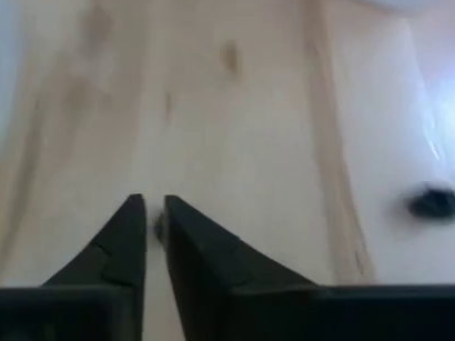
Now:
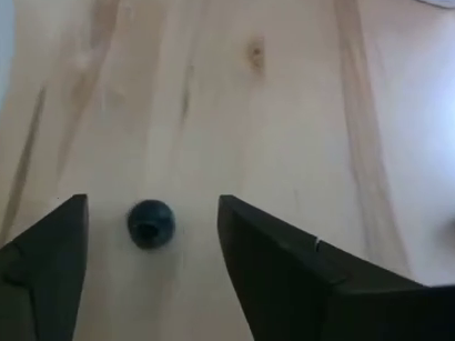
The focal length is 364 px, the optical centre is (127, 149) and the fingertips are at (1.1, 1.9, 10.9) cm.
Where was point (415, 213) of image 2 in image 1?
[370, 194]
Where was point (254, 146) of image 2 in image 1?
[231, 140]
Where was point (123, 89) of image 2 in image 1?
[113, 93]
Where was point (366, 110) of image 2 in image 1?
[330, 107]
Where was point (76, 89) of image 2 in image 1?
[71, 94]
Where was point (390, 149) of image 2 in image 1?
[350, 140]
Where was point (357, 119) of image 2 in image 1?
[322, 115]
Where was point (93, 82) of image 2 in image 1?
[86, 87]
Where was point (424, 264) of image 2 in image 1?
[378, 237]
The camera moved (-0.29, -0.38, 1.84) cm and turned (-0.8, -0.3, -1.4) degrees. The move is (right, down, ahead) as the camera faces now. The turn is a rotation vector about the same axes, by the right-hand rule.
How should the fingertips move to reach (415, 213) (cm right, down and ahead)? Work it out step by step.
Same point in image 1: (370, 194)
Lens distortion: small
Corrected for the turn = (370, 194) rotated by (0.8, 0.3, 1.4) degrees = (371, 195)
Disparity in x = 371 - 415 = -44 px
Pixels from centre = 371 - 127 = 244 px
Depth = (focal length * move right - pixels from centre * move ahead) / disparity = (364 * (-0.29) - 244 * 1.84) / (-44) = (-105.56 - 448.96) / (-44) = -554.52 / (-44) = 12.6 cm
Right of the camera: about 10.2 cm
Down from the camera: about 2.3 cm
Offset = (right, down, depth) - fingertips = (10.2, 2.3, 12.6) - (1.1, 1.9, 10.9) = (9.1, 0.4, 1.7) cm
Between the fingers? no
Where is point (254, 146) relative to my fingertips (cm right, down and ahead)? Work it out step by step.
Same point in image 1: (231, 140)
Lens distortion: small
Corrected for the turn = (231, 140) rotated by (0.8, 0.3, 1.4) degrees = (233, 137)
Disparity in x = 233 - 254 = -21 px
Pixels from centre = 233 - 127 = 106 px
Depth = (focal length * move right - pixels from centre * move ahead) / disparity = (364 * (-0.29) - 106 * 1.84) / (-21) = (-105.56 - 195.04) / (-21) = -300.6 / (-21) = 14.3 cm
Right of the camera = (x - centre x) * depth / focal length = (254 - 127) * 14.3 / 364 = 5.0 cm
Down from the camera = (y - centre y) * depth / focal length = (146 - 149) * 14.3 / 364 = -0.1 cm
Offset = (right, down, depth) - fingertips = (5.0, -0.1, 14.3) - (1.1, 1.9, 10.9) = (3.9, -2.0, 3.4) cm
Between the fingers? no
